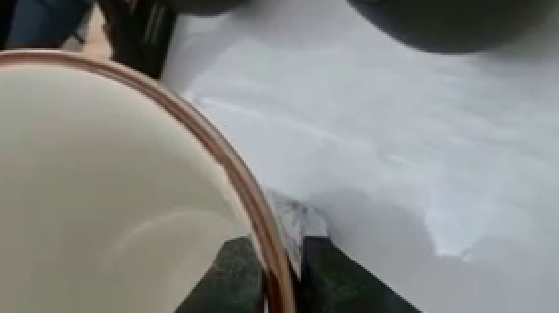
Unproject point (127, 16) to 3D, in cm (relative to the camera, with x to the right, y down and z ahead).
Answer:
(-13.9, -12.7, 57.7)

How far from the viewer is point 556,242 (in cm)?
33.3

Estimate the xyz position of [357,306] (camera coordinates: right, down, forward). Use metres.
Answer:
(0.009, 0.018, 0.080)

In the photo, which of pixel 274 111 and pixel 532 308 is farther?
pixel 274 111

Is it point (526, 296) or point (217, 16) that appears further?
point (217, 16)

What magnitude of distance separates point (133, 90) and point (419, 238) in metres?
0.302

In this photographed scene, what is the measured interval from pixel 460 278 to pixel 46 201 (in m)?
0.281

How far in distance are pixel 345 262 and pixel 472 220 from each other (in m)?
0.289

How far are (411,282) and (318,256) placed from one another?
30.5 centimetres

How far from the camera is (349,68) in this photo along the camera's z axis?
450mm

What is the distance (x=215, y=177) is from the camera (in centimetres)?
11.3

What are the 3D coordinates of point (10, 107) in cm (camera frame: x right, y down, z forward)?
(-5.4, -1.0, 12.5)

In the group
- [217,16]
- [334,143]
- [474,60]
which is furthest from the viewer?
[217,16]

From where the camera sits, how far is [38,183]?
0.441 ft

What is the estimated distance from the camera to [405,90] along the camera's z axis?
414mm

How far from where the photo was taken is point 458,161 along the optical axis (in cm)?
38.0

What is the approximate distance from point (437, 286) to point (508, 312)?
4.3 centimetres

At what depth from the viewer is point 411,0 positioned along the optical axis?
296 millimetres

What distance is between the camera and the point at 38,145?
13.0cm

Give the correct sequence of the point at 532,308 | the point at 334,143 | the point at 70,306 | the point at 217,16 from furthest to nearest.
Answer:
the point at 217,16
the point at 334,143
the point at 532,308
the point at 70,306

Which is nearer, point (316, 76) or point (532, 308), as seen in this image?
point (532, 308)

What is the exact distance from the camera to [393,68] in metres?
0.423

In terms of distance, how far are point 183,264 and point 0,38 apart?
0.716 metres
